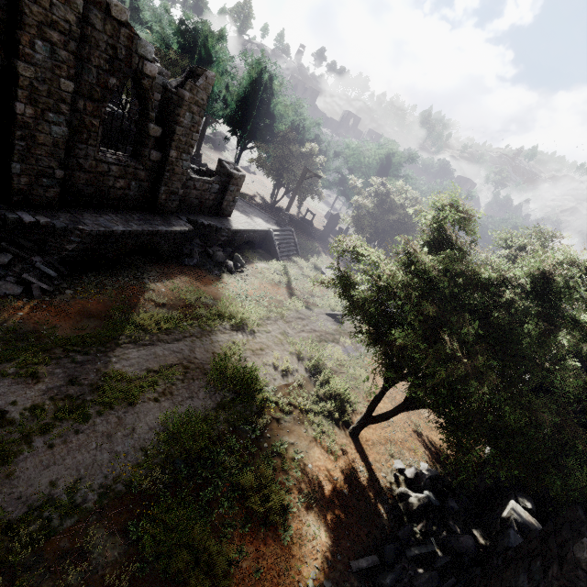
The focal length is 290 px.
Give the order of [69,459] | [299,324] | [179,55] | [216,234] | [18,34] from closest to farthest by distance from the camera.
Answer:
[69,459], [18,34], [299,324], [216,234], [179,55]

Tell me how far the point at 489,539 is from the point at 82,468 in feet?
32.0

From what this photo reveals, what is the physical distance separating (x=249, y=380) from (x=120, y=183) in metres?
9.71

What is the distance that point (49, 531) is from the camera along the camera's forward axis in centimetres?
459

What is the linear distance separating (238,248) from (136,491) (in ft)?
51.3

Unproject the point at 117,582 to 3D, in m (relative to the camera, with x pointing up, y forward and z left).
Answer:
(-4.29, 4.36, 2.61)

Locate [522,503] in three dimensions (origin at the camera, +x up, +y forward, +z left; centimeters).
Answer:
(-577, 808, -630)

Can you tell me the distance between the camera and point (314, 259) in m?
24.0

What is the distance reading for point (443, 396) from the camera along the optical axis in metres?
6.68

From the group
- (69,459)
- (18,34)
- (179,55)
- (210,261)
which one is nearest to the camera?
(69,459)

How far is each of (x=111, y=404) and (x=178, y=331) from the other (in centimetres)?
344

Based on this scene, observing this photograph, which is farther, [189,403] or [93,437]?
[189,403]

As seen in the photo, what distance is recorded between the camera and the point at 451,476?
10.2m

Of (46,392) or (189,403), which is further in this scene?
(189,403)

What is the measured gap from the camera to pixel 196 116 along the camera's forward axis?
42.1 ft

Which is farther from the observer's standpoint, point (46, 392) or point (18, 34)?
point (18, 34)

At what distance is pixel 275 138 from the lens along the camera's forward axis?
108 feet

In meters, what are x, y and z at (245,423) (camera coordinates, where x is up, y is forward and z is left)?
(-3.54, 8.02, 1.32)

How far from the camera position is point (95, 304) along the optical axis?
9.32 metres

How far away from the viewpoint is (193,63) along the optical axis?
29.8 meters

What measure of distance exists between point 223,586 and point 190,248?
523 inches

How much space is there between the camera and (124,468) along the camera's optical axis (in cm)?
576

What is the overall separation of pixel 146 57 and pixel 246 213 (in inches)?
484
